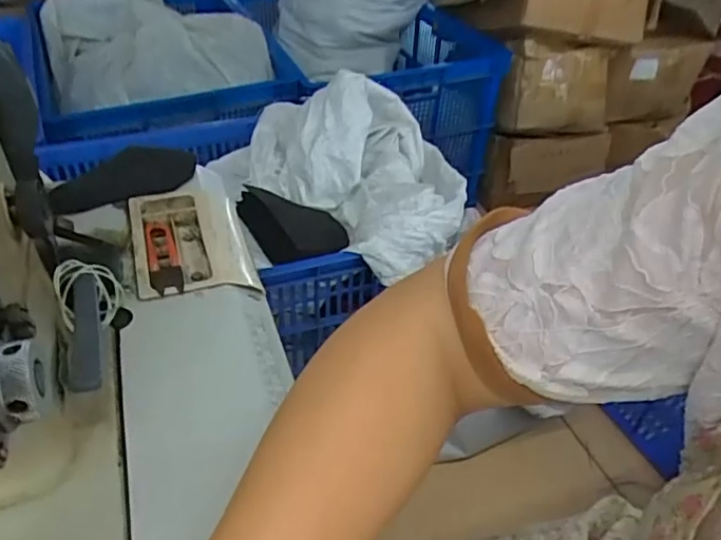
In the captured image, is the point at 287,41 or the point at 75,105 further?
the point at 287,41

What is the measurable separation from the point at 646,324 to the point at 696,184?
0.060 metres

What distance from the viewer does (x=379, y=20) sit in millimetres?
1741

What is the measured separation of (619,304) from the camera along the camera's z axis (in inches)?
10.01

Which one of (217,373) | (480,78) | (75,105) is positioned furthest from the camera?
(480,78)

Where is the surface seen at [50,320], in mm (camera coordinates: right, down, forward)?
(-208, 34, 400)

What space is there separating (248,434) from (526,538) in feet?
0.821

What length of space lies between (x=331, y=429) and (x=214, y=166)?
2.309 feet

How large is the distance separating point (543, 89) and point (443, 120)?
0.282 m

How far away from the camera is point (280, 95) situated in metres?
1.318

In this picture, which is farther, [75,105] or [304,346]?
[75,105]

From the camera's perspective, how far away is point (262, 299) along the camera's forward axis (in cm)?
51.6

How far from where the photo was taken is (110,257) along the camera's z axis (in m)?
0.508

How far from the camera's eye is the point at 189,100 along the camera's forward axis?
4.077 ft

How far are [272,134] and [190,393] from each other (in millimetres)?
518

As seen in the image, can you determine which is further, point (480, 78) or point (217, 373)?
point (480, 78)

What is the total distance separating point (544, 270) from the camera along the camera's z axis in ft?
0.904

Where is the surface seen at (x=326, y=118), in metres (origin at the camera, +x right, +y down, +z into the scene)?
(-0.046, -0.203, 0.816)

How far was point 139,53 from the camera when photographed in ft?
4.178

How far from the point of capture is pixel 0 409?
9.51 inches

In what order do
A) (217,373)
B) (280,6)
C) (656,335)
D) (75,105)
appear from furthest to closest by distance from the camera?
(280,6) → (75,105) → (217,373) → (656,335)

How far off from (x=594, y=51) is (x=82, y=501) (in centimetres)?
162.5

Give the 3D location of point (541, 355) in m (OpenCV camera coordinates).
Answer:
(0.081, 0.039, 0.280)
